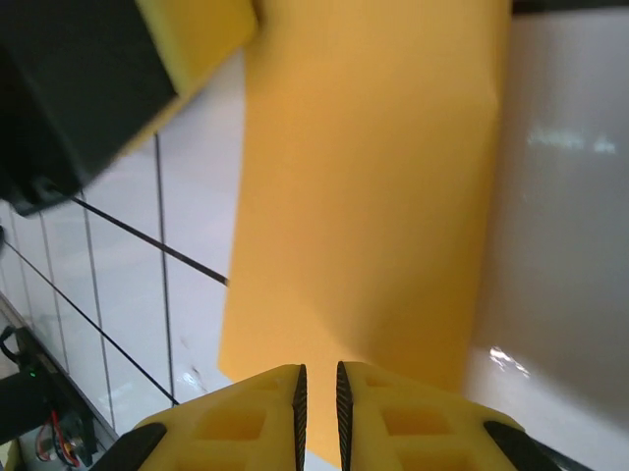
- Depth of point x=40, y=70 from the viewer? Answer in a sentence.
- The distance from the camera to point x=40, y=70 is 88 millimetres.
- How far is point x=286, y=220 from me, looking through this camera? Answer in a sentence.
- Seen from the camera, point x=286, y=220 lies at a depth of 135 millimetres.
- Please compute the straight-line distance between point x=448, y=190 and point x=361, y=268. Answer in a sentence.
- As the crow flies, point x=448, y=190 to point x=361, y=268 is 35 millimetres.
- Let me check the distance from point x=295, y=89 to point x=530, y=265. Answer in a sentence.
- As the crow flies, point x=295, y=89 to point x=530, y=265 is 84 millimetres.
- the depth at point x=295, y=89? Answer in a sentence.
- Point x=295, y=89 appears at a camera distance of 122 millimetres.
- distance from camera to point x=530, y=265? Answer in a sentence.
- From the lens, point x=530, y=265 is about 90 millimetres away.
